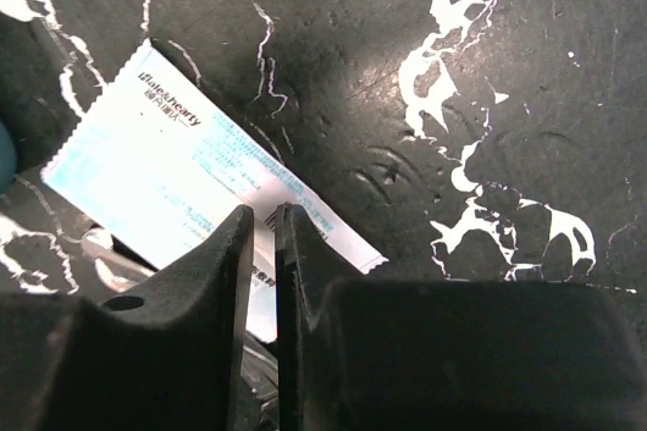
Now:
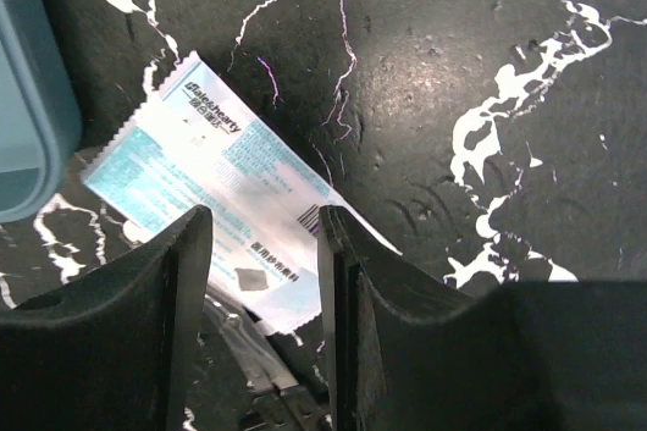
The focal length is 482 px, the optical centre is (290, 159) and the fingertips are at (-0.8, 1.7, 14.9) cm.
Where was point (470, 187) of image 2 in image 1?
[434, 138]
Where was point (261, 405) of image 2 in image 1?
[271, 412]
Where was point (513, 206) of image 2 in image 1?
[488, 152]
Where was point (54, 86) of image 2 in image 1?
out of view
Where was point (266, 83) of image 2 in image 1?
[185, 66]
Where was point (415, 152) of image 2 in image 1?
[362, 110]
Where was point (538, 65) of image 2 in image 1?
out of view
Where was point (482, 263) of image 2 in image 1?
[470, 221]
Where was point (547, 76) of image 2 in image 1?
out of view
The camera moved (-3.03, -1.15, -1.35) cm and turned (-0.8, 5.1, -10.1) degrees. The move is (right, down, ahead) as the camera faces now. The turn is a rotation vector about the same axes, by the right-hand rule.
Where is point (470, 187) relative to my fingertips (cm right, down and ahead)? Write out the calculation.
Match in image 1: (434, 138)
Lens distortion: small
With the camera's turn undone = (434, 138) rotated by (0.8, -5.1, 10.1) degrees = (391, 153)
Disparity in x = 391 - 470 = -79 px
Pixels from centre = 391 - 290 = 101 px
Depth = (focal length * move right - pixels from centre * move ahead) / disparity = (482 * (-3.03) - 101 * (-1.35)) / (-79) = (-1460.46 - (-136.35)) / (-79) = -1324.11 / (-79) = 16.8 cm
Right of the camera = (x - centre x) * depth / focal length = (470 - 290) * 16.8 / 482 = 6.3 cm
Down from the camera = (y - centre y) * depth / focal length = (187 - 159) * 16.8 / 482 = 1.0 cm
Offset = (right, down, depth) - fingertips = (6.3, 1.0, 16.8) - (-0.8, 1.7, 14.9) = (7.1, -0.7, 1.9) cm
Is that point where the fingertips would close? no
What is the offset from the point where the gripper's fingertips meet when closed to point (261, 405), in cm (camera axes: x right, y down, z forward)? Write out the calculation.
Match in image 1: (271, 412)
Lens distortion: small
With the camera's turn undone = (271, 412) rotated by (0.8, -5.1, 10.1) degrees = (184, 395)
Disparity in x = 184 - 261 = -77 px
Pixels from centre = 184 - 290 = -106 px
Depth = (focal length * move right - pixels from centre * move ahead) / disparity = (482 * (-3.03) - (-106) * (-1.35)) / (-77) = (-1460.46 - 143.1) / (-77) = -1603.56 / (-77) = 20.8 cm
Right of the camera = (x - centre x) * depth / focal length = (261 - 290) * 20.8 / 482 = -1.3 cm
Down from the camera = (y - centre y) * depth / focal length = (405 - 159) * 20.8 / 482 = 10.6 cm
Offset = (right, down, depth) - fingertips = (-1.3, 10.6, 20.8) - (-0.8, 1.7, 14.9) = (-0.5, 8.9, 5.9) cm
Is that point where the fingertips would close? no
